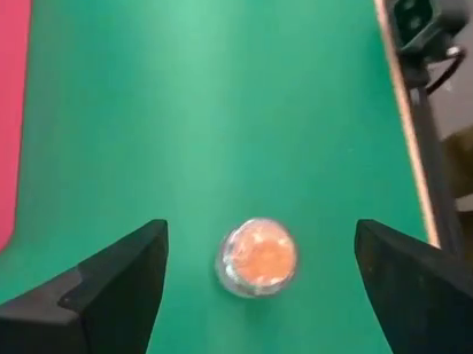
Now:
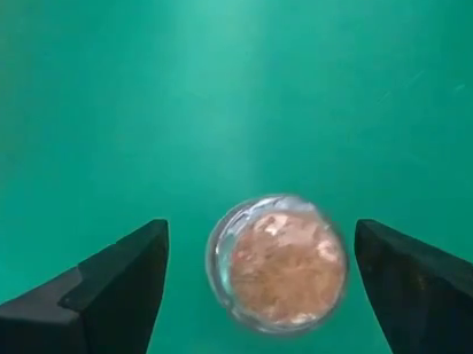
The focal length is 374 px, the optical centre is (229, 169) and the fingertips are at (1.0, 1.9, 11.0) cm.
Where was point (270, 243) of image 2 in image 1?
[253, 243]
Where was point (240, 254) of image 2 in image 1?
[238, 250]
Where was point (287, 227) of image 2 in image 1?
[262, 233]
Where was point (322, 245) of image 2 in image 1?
[281, 240]
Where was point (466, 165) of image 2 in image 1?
[378, 195]
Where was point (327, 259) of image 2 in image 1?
[285, 247]
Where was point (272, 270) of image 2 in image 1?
[256, 258]
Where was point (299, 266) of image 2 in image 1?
[270, 253]
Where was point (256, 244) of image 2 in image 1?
[246, 245]
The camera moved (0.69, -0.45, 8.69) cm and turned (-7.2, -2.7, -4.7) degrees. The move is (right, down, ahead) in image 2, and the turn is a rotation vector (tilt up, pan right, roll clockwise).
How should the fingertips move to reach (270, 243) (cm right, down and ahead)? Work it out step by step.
Match in image 1: (253, 243)
Lens distortion: small
Without the rotation = (253, 243) rotated by (7.2, 2.7, 4.7) degrees = (266, 198)
Disparity in y = 198 - 243 = -45 px
Pixels from centre = 198 - 169 = 29 px
Depth = (focal length × move down - pixels from centre × move ahead) / disparity = (374 × (-0.45) - 29 × 8.69) / (-45) = (-168.3 - 252.01) / (-45) = -420.31 / (-45) = 9.3 cm
Right of the camera = (x - centre x) × depth / focal length = (270 - 229) × 9.3 / 374 = 1.0 cm
Down from the camera = (y - centre y) × depth / focal length = (243 - 169) × 9.3 / 374 = 1.8 cm
Offset = (right, down, depth) - fingertips = (1.0, 1.8, 9.3) - (1.0, 1.9, 11.0) = (0.0, -0.1, -1.7) cm
If I closed now, would that point be between the fingertips? yes
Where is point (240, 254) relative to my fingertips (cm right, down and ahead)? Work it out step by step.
Match in image 1: (238, 250)
Lens distortion: small
Without the rotation = (238, 250) rotated by (7.2, 2.7, 4.7) degrees = (251, 203)
Disparity in y = 203 - 254 = -51 px
Pixels from centre = 203 - 169 = 34 px
Depth = (focal length × move down - pixels from centre × move ahead) / disparity = (374 × (-0.45) - 34 × 8.69) / (-51) = (-168.3 - 295.46) / (-51) = -463.76 / (-51) = 9.1 cm
Right of the camera = (x - centre x) × depth / focal length = (240 - 229) × 9.1 / 374 = 0.3 cm
Down from the camera = (y - centre y) × depth / focal length = (254 - 169) × 9.1 / 374 = 2.1 cm
Offset = (right, down, depth) - fingertips = (0.3, 2.1, 9.1) - (1.0, 1.9, 11.0) = (-0.7, 0.2, -1.9) cm
If I closed now, would that point be between the fingertips? yes
